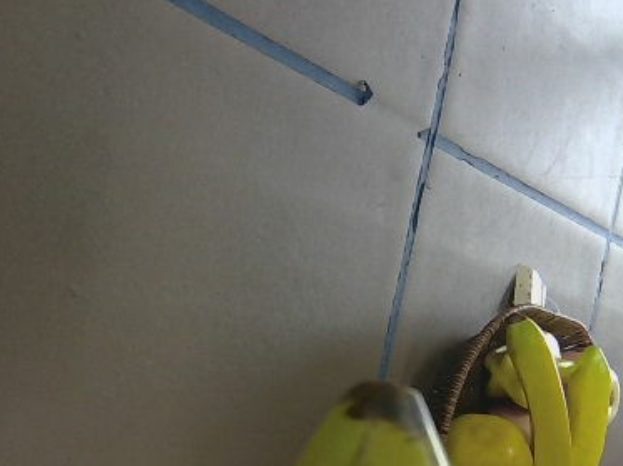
Operator: Find out if pixel (613, 207) is farther than 2 metres from the camera
Robot: No
Operator: Give the depth of pixel (159, 226) relative to the camera. Tell me briefly.
Robot: The z-distance from the camera to pixel (159, 226) is 0.422 metres.
Operator: Would you say pixel (463, 420) or pixel (204, 2) is farther from the camera? Answer in a sentence.
Robot: Between pixel (204, 2) and pixel (463, 420), the one that lies farther from the camera is pixel (463, 420).
Operator: What depth would a depth sensor at the camera report for pixel (379, 132)? Tell me briefly.
Robot: The camera's distance to pixel (379, 132) comes out to 0.566 metres.
